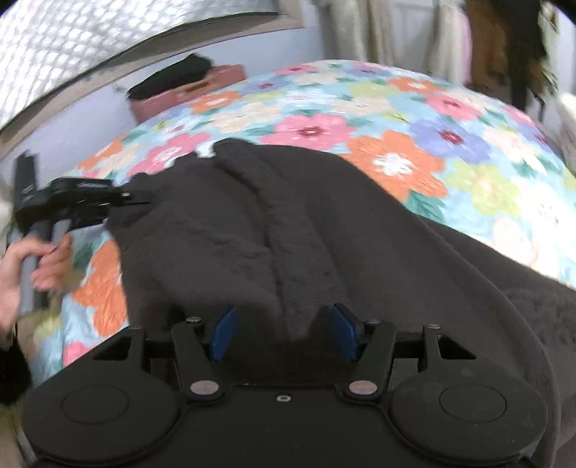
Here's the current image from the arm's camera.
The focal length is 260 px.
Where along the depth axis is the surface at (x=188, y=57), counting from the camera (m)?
0.835 m
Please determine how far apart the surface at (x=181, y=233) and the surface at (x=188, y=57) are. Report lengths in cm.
97.6 cm
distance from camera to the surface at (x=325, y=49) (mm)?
1289 mm
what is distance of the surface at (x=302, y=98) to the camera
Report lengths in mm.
584 mm
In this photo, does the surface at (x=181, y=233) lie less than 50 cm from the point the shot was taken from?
Yes
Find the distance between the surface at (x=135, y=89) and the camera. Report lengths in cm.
78.6 cm
